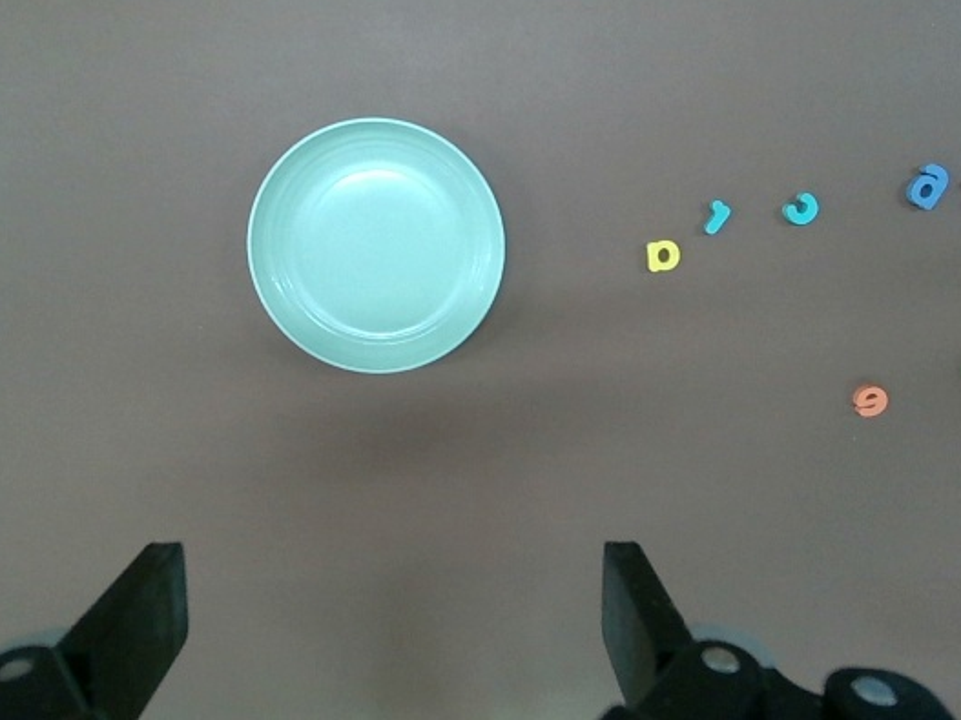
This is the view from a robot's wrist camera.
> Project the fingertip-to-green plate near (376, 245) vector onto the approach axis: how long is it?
Roughly 40.4 cm
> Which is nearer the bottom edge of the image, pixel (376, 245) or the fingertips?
The fingertips
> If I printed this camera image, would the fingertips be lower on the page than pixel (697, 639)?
No
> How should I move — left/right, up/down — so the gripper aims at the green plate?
Left 4.2 cm; up 6.3 cm
